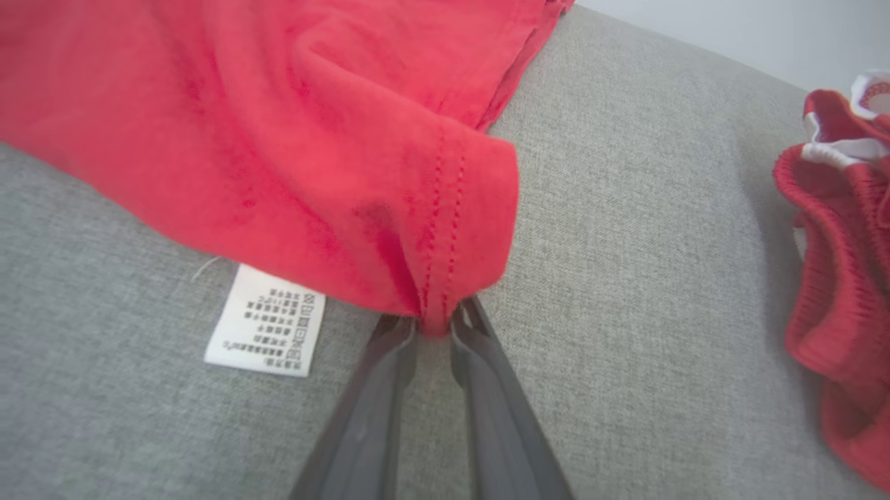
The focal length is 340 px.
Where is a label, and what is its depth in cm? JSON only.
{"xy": [265, 321], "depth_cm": 9.3}
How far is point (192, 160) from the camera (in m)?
0.100
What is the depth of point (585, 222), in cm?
12.6
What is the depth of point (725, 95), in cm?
18.9
